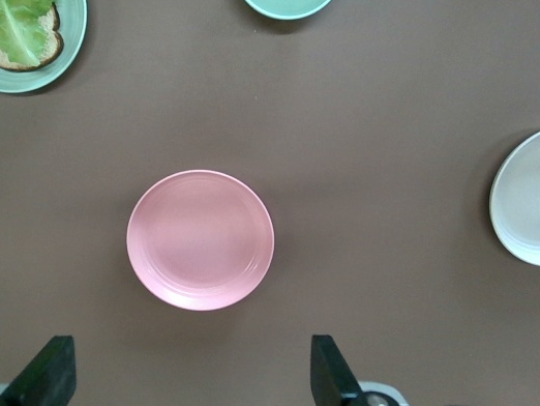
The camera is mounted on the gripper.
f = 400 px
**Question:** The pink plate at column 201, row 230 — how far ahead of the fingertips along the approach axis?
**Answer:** 39.3 cm

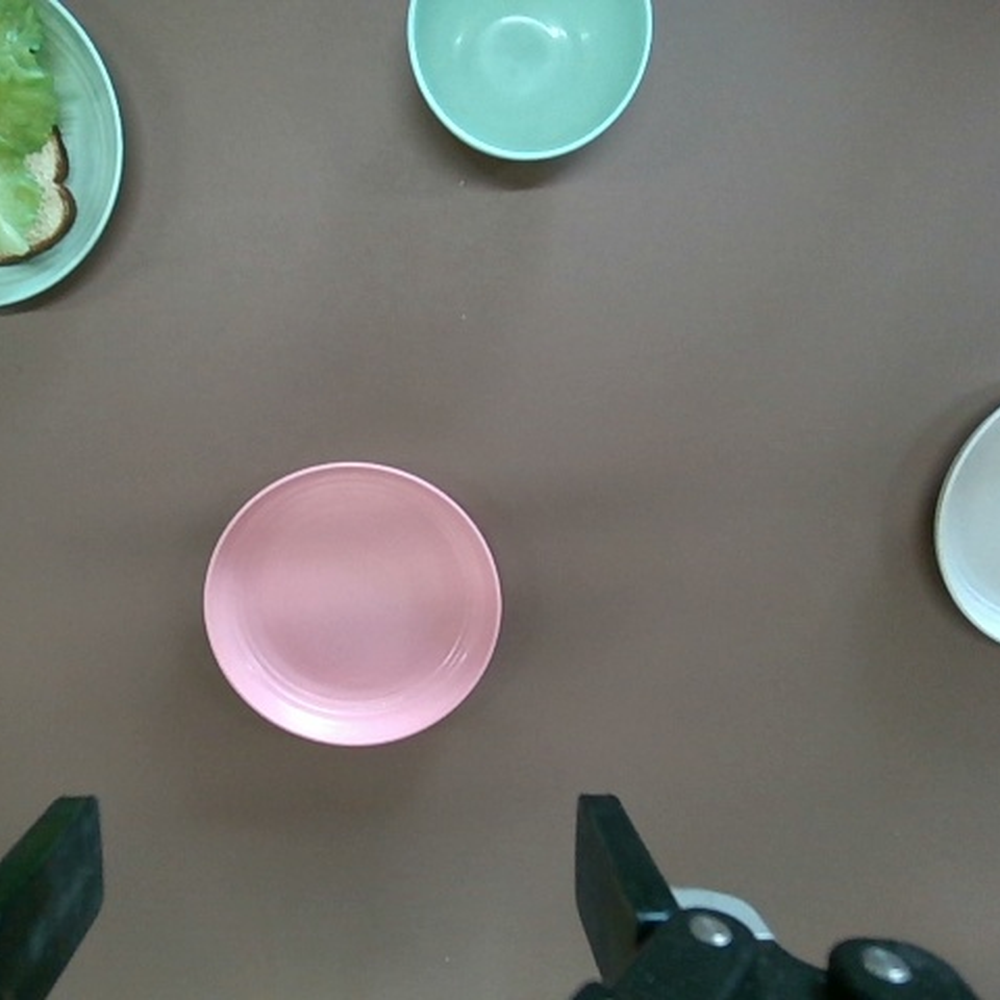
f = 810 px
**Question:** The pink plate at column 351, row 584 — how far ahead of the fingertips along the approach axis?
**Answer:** 39.3 cm

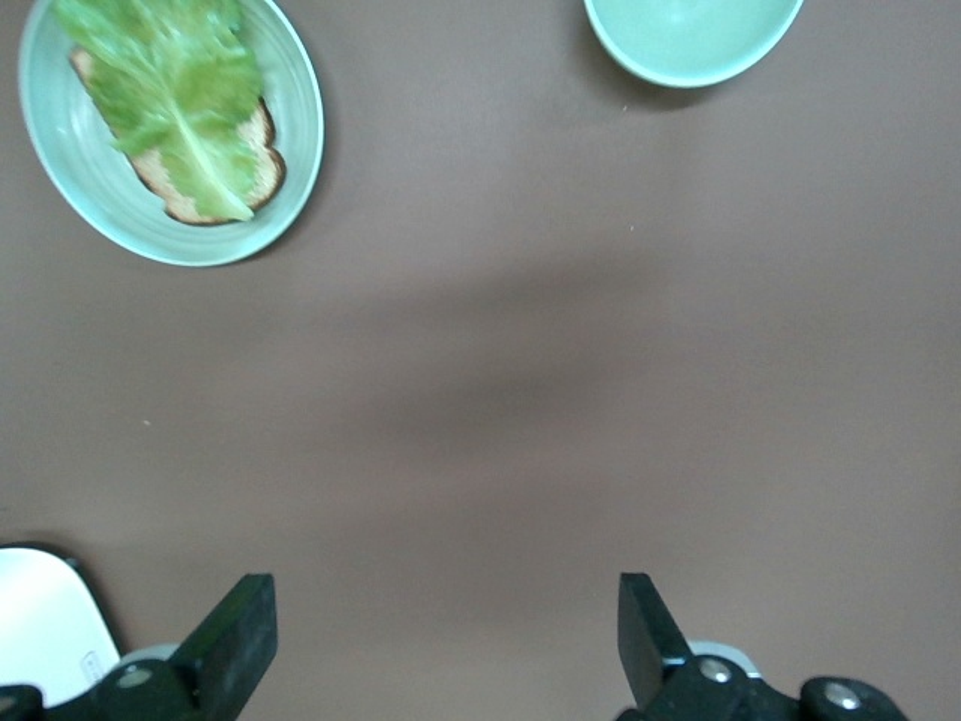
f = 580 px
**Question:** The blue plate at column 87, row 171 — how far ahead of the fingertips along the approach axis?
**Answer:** 26.1 cm

